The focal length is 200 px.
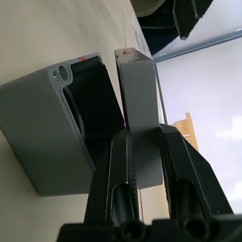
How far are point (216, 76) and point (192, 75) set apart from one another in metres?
0.111

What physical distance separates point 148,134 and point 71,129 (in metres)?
0.039

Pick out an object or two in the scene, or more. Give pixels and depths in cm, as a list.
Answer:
- box [46, 135]: 10.6 cm

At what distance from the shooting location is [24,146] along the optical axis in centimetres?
11.0

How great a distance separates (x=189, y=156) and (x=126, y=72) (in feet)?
0.140

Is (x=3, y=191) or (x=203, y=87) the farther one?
(x=203, y=87)

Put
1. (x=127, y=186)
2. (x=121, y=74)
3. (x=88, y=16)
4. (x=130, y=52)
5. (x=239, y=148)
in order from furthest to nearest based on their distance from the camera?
(x=239, y=148), (x=88, y=16), (x=130, y=52), (x=121, y=74), (x=127, y=186)

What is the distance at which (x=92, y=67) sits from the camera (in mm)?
136

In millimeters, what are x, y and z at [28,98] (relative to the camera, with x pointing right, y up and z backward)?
(-47, 11, -100)

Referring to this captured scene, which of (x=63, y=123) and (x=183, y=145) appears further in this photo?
(x=63, y=123)

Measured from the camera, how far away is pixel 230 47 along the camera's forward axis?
95.6 cm

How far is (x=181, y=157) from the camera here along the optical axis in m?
0.070

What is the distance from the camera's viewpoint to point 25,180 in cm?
11.6

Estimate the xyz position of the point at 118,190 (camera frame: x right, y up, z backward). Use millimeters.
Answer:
(-1, -23, -64)

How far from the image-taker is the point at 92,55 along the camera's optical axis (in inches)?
4.90

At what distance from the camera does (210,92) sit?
0.923 metres

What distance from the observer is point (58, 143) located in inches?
4.20
